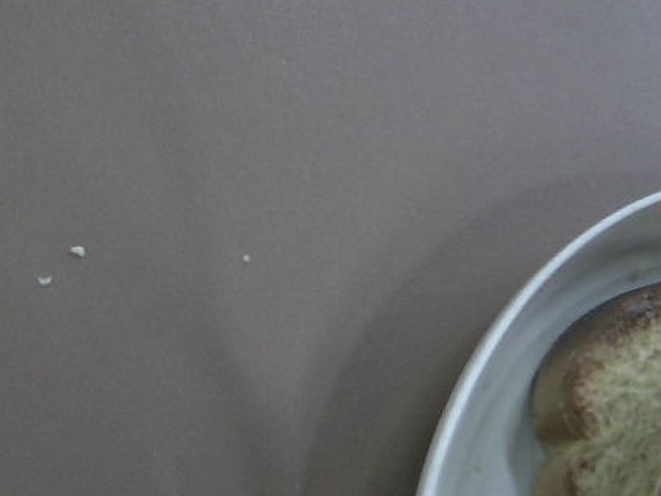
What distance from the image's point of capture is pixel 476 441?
0.555 ft

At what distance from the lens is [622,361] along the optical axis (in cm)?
16.4

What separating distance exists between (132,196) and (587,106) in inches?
4.85

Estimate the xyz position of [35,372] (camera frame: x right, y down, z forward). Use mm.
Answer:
(-60, 25, 151)

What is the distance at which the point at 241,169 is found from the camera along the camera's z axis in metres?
0.170

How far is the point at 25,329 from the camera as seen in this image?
0.499ft

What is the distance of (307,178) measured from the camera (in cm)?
17.4

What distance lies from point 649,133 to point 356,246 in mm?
95

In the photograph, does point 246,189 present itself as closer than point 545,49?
Yes

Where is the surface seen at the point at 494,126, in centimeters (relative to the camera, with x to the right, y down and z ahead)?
(4.3, -3.2, 19.1)

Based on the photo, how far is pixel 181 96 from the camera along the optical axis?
169 mm

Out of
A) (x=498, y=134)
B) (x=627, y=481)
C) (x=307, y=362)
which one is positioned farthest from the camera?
(x=498, y=134)

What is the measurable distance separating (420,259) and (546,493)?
0.204 feet

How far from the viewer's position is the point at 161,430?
0.513ft

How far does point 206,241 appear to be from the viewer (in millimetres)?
165

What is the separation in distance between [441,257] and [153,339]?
0.071 metres

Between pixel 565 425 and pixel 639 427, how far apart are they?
0.052 ft

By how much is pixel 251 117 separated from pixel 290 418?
0.229 feet

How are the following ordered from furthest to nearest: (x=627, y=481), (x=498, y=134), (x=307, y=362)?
(x=498, y=134), (x=307, y=362), (x=627, y=481)

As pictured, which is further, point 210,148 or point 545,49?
point 545,49

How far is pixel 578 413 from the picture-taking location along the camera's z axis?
160mm

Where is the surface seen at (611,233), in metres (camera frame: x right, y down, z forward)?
(0.069, -0.004, 0.178)
